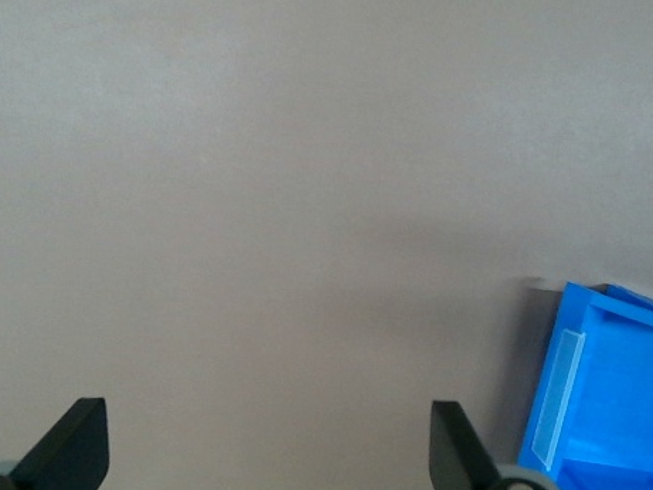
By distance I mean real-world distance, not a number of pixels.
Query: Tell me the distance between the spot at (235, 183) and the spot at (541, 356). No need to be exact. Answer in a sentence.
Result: The 3D distance between the spot at (235, 183) and the spot at (541, 356) comes to 384 mm.
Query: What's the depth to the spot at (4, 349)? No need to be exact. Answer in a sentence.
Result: The camera is separated from the spot at (4, 349) by 585 mm.
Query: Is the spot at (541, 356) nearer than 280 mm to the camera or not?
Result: No.
